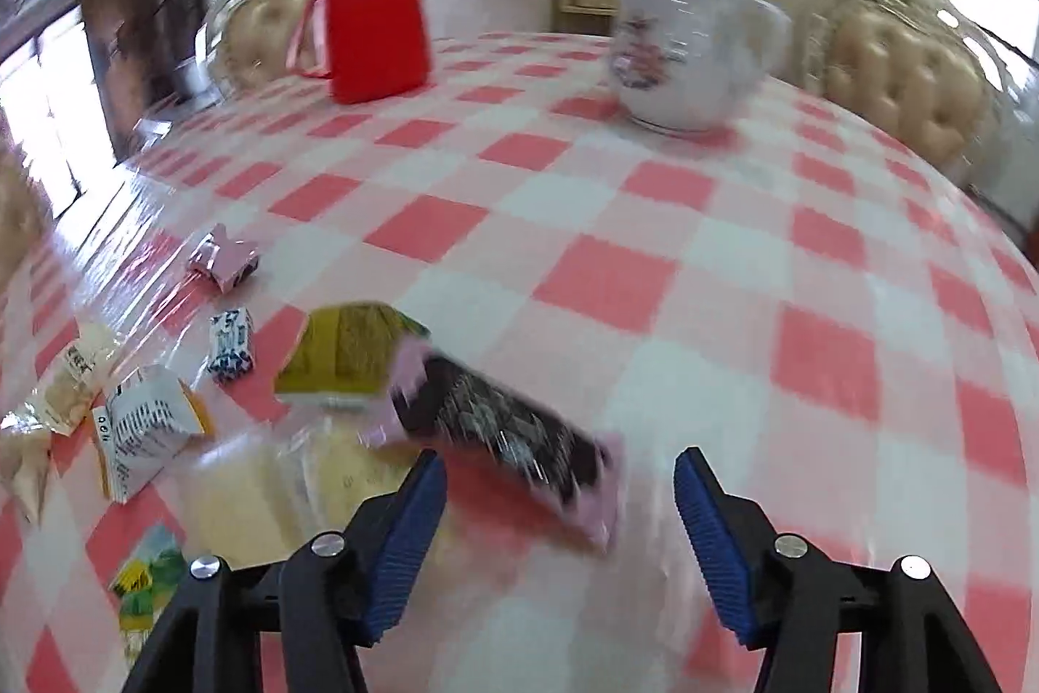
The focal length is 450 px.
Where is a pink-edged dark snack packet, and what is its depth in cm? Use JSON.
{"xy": [503, 438], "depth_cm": 12.0}
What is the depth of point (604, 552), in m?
0.12
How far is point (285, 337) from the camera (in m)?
0.18
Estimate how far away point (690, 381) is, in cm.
16.7
